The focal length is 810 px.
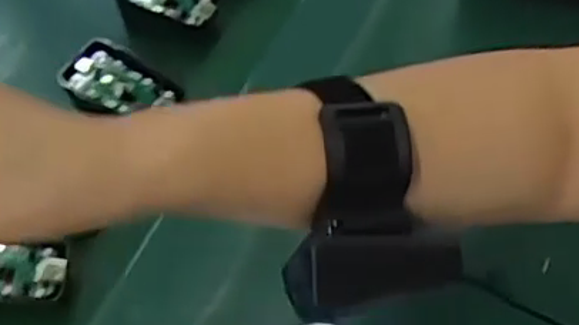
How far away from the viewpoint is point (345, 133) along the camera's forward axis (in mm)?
316

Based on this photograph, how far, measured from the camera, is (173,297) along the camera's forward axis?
1.382ft

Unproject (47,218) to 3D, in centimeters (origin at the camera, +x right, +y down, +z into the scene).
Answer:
(-8.2, 1.9, 27.8)

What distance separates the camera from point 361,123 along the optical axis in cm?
31.8

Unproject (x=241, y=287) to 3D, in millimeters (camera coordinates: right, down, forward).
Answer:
(-24, 64, 416)

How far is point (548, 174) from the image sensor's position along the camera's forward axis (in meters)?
0.33

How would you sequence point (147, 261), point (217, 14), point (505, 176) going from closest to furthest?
point (505, 176) < point (147, 261) < point (217, 14)

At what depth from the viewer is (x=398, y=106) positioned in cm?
32.2

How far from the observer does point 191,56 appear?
56.6cm

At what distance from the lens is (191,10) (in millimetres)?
551

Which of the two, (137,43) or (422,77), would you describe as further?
(137,43)

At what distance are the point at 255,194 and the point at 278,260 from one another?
0.11 meters

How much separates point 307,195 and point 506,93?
9.3 cm

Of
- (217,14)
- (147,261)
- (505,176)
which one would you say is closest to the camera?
(505,176)

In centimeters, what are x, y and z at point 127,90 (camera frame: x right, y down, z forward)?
(-9.8, -4.4, 49.9)

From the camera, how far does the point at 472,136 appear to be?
328 millimetres

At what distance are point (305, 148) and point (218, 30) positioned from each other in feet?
0.87

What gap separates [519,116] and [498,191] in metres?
0.03

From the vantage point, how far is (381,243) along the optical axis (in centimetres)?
32.3

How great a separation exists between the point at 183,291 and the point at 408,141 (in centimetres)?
16.0

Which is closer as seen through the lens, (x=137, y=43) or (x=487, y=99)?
(x=487, y=99)

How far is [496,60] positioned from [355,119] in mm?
79
